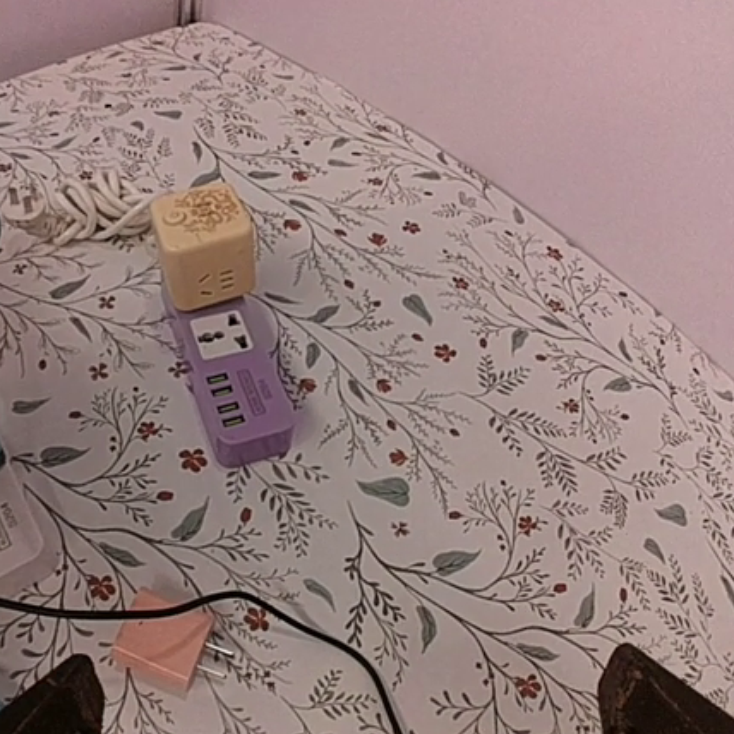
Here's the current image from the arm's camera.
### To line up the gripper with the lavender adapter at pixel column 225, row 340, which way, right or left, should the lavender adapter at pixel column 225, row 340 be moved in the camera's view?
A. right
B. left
A. right

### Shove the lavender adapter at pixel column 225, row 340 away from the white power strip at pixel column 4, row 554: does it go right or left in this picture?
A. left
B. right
B. right

